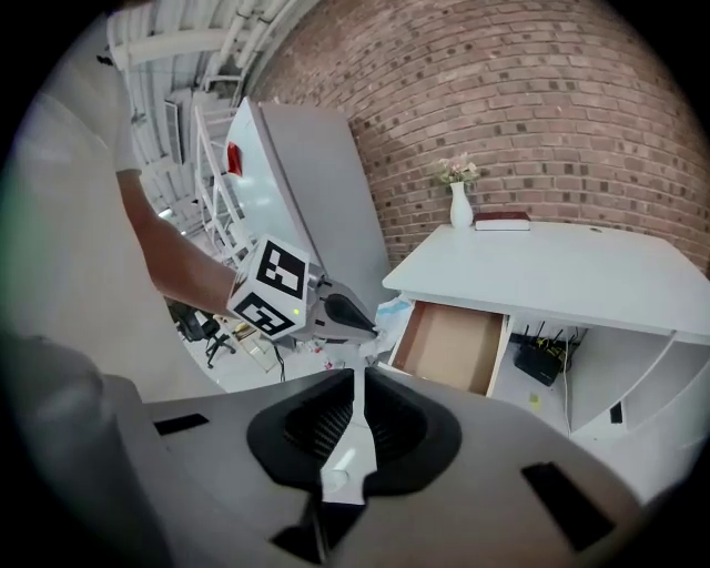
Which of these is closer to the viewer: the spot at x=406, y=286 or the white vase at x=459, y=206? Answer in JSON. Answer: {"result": "spot at x=406, y=286"}
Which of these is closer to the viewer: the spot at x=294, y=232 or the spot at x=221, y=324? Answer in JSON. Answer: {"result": "spot at x=294, y=232"}
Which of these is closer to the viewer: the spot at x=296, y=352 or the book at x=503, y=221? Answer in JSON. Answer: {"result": "book at x=503, y=221"}
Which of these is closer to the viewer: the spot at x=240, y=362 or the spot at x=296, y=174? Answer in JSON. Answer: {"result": "spot at x=296, y=174"}
